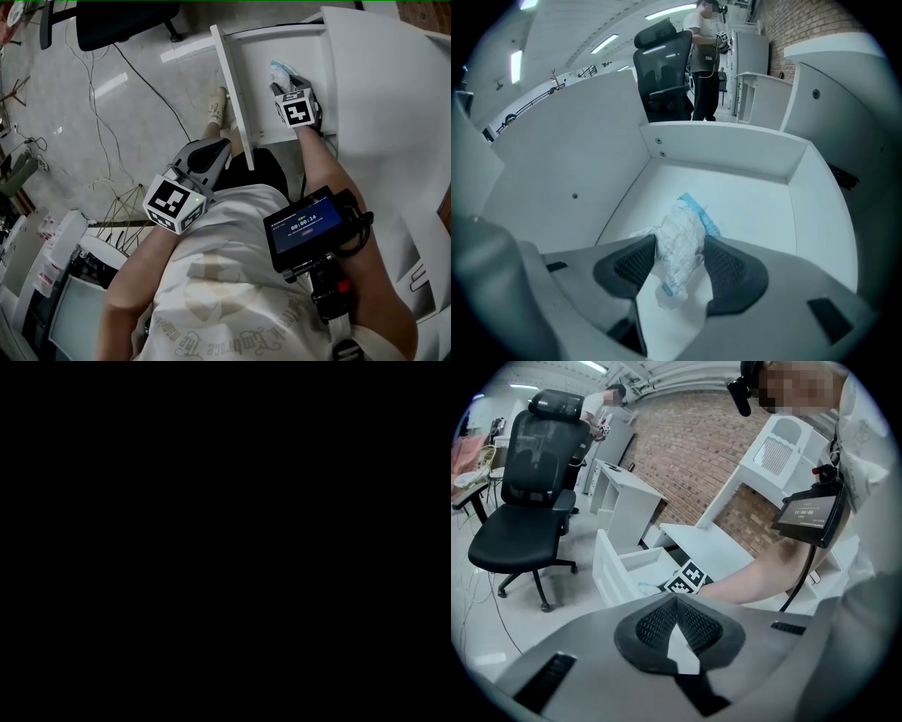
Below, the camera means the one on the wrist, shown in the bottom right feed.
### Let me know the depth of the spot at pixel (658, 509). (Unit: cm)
Roughly 130.3 centimeters from the viewpoint.

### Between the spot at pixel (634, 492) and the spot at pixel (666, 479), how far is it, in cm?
My estimate is 54.9 centimeters.

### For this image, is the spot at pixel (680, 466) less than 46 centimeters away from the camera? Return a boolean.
False

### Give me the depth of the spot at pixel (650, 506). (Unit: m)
Somewhere near 1.101 meters.

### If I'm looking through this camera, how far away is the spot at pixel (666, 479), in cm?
Its depth is about 120.2 centimeters.

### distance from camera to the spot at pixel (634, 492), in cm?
Approximately 84.6 centimeters.

